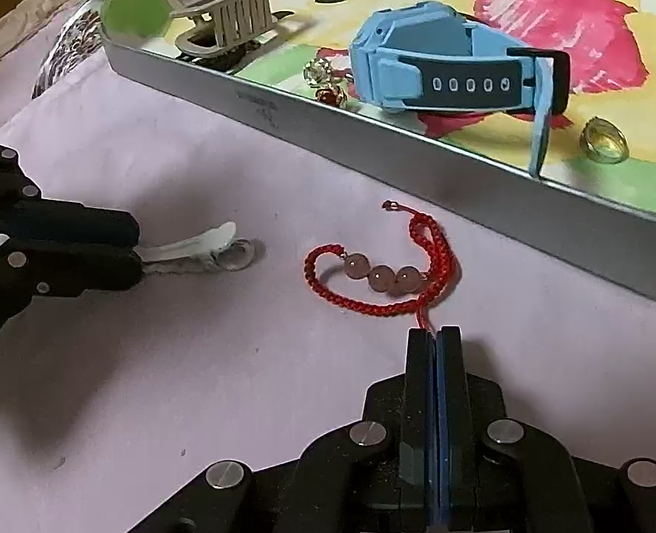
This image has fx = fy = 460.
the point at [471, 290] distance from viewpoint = 13.5 cm
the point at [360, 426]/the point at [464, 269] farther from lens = the point at [464, 269]
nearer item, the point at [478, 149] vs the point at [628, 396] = the point at [628, 396]
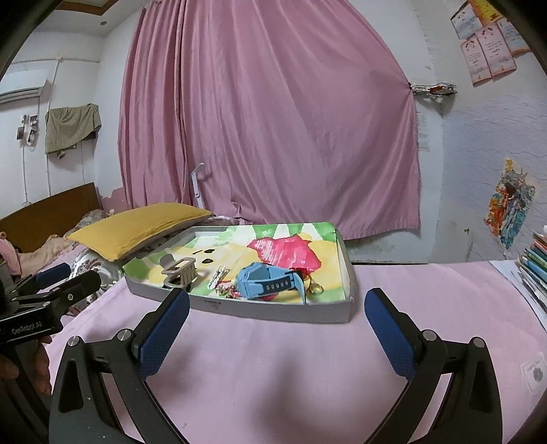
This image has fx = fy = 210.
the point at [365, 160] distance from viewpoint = 113.9 cm
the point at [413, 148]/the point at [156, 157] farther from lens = the point at [156, 157]
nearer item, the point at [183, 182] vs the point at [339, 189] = the point at [339, 189]
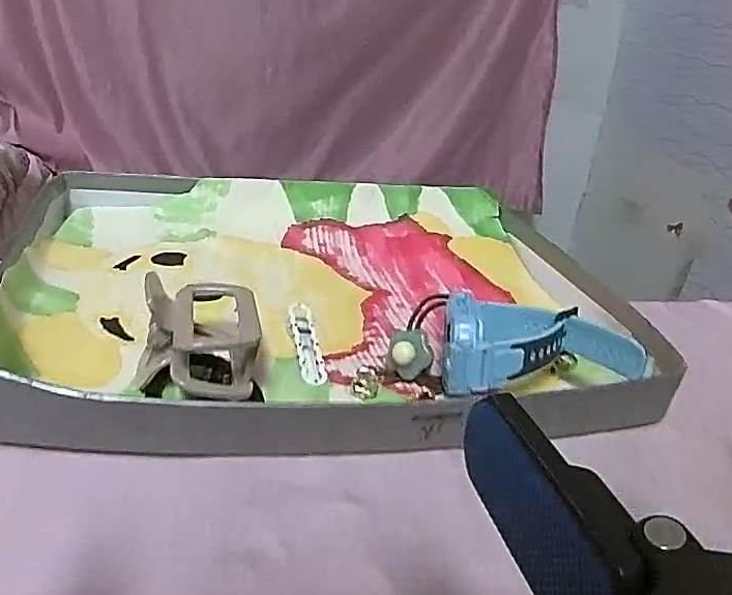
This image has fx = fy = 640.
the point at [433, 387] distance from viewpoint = 31.5 cm
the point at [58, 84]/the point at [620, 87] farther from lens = the point at [620, 87]
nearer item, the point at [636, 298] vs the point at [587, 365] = the point at [587, 365]
